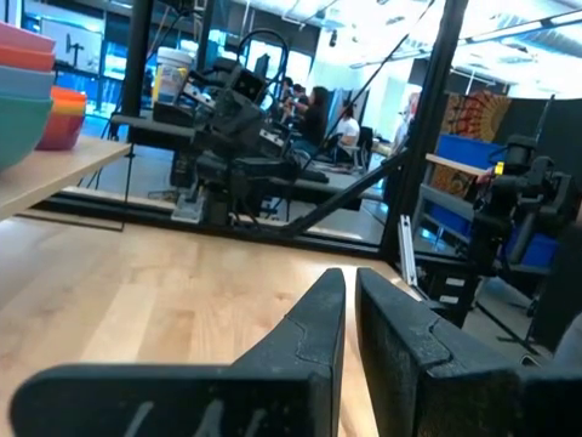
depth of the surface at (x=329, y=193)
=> 1147 millimeters.
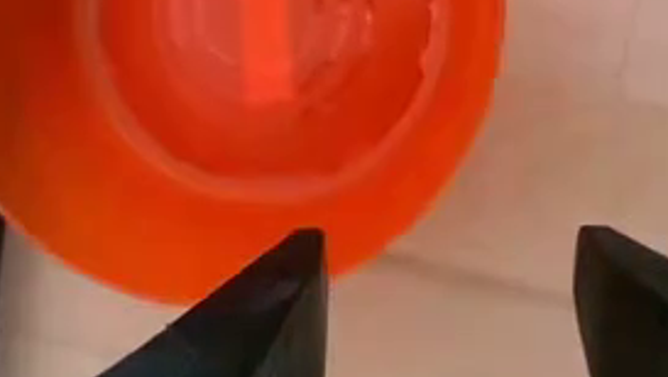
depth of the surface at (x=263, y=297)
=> 84 millimeters.
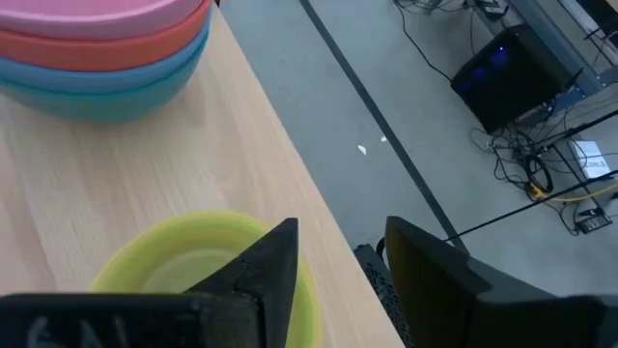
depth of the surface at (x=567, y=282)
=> 1807 millimeters.
